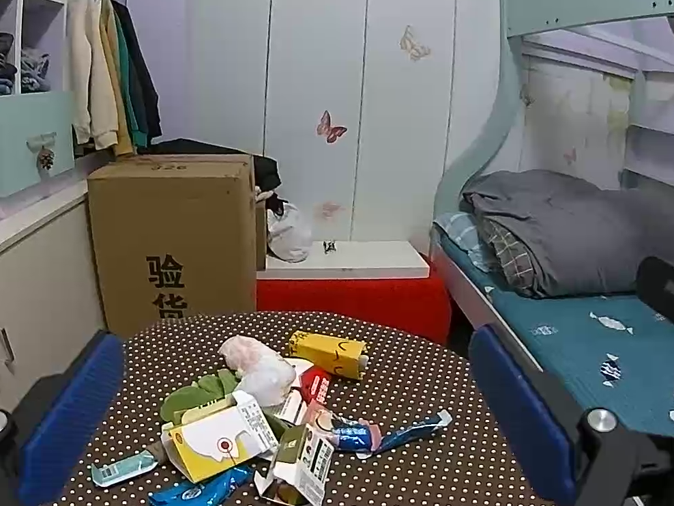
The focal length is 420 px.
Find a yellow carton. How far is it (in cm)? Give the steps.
Position in the image: (335, 355)
Edge pixels: (288, 347), (367, 362)
Size in pixels = √((367 − 288)² + (362 − 347)²) = 80 px
Physical size ≈ 9.8 cm
Depth = focal length × physical size / size in pixels = 420 × 9.8 / 80 = 51.5 cm
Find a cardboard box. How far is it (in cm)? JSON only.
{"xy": [172, 222], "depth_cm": 109.1}
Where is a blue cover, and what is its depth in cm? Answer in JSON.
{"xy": [616, 352], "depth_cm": 89.2}
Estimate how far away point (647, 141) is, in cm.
159.2
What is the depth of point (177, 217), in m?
1.085
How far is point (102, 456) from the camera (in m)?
0.343
